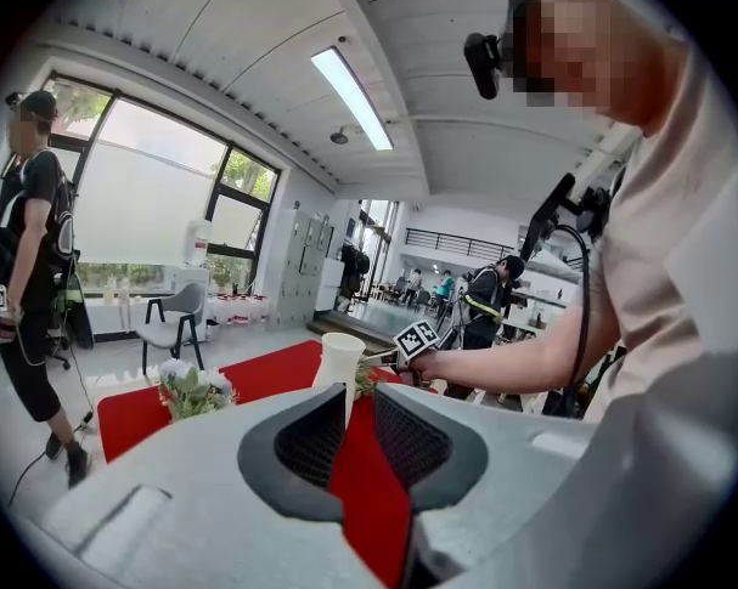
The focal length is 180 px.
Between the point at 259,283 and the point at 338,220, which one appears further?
the point at 338,220

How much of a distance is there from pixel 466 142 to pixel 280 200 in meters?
2.713

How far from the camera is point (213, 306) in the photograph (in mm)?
1853

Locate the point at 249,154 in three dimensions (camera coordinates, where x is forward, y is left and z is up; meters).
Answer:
(2.050, 1.765, 2.091)

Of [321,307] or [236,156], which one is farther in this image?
[321,307]

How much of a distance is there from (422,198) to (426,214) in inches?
68.23

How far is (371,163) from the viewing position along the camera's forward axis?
2.581 m

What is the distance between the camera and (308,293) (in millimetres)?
3082

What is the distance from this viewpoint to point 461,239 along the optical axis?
4336 millimetres

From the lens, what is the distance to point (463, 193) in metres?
2.638

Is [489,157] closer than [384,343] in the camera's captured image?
Yes

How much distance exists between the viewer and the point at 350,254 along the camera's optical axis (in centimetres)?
381.7

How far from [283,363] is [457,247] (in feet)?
15.707

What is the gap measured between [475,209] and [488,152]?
105.7 centimetres

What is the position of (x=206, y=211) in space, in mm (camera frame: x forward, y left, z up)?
(1834, 2158, 1101)

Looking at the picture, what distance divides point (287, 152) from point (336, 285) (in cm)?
252.5

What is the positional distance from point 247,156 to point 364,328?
11.209ft

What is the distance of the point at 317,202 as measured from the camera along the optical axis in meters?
3.276

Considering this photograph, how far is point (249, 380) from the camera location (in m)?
0.451

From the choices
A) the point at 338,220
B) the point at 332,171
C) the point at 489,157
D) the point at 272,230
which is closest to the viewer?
the point at 489,157

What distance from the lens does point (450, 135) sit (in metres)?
1.591

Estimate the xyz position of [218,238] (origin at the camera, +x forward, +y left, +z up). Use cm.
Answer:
(216.6, 218.7, 81.4)

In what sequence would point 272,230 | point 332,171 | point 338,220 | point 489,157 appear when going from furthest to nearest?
point 338,220 > point 332,171 > point 272,230 > point 489,157
